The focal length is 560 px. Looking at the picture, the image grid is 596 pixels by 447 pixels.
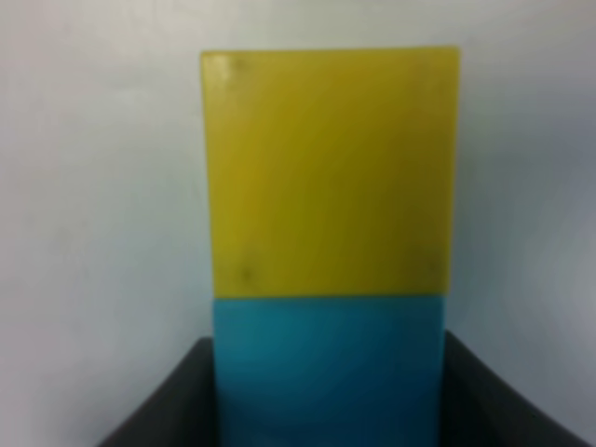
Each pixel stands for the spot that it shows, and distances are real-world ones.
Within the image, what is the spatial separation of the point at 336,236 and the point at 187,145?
0.041m

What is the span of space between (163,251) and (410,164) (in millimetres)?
58

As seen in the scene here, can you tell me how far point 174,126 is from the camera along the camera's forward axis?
119mm

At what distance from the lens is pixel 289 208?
9.8 cm

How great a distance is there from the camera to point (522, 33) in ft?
0.384

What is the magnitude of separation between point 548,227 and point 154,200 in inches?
3.45

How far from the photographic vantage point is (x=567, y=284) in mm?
131

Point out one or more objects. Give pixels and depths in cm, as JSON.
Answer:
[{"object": "blue block", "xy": [325, 364], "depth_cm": 10.5}, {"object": "yellow block", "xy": [331, 172], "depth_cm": 9.7}]

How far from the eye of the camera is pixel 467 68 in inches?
4.70

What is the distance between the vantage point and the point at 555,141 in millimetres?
123

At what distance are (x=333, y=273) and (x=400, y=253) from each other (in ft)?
0.041

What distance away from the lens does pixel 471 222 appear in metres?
0.126

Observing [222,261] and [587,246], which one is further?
[587,246]

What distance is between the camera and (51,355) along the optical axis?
128mm

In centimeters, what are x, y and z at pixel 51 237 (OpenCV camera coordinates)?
(-5.3, 0.2, 12.2)

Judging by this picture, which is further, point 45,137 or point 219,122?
point 45,137

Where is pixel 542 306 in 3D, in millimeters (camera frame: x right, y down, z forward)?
(57, 18, 131)

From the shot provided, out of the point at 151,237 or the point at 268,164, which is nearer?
the point at 268,164
